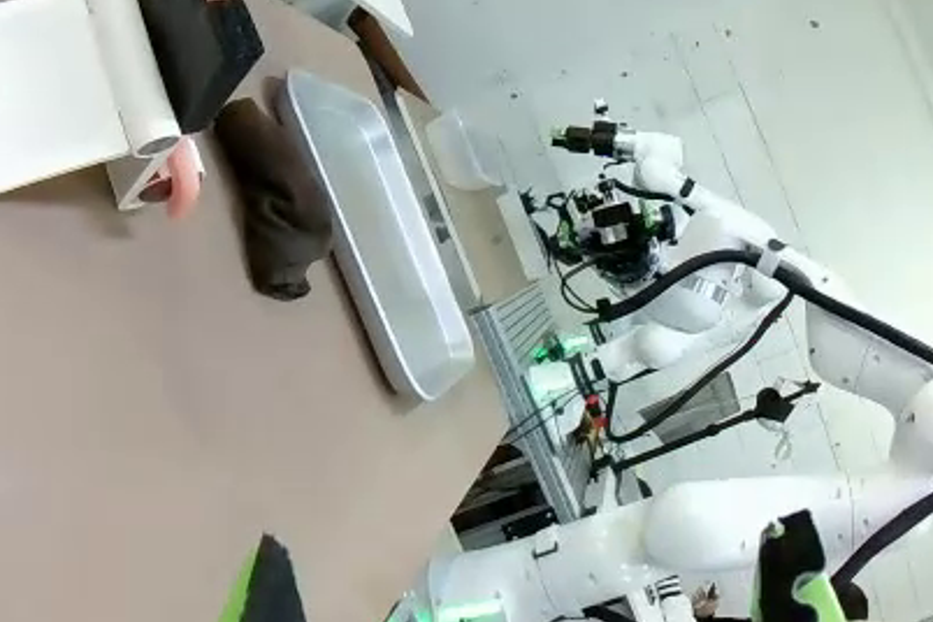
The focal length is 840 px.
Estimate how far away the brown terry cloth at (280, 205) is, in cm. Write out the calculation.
Real size ≈ 16.5 cm
Endpoints: (254, 103), (303, 296)
Size in the image = √((303 - 254)² + (296 - 103)²) = 199 px
Depth = focal length · real size / size in the image = 840 · 16.5 / 199 = 69.6 cm
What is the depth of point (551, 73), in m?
3.67
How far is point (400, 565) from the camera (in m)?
0.68
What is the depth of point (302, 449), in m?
0.61
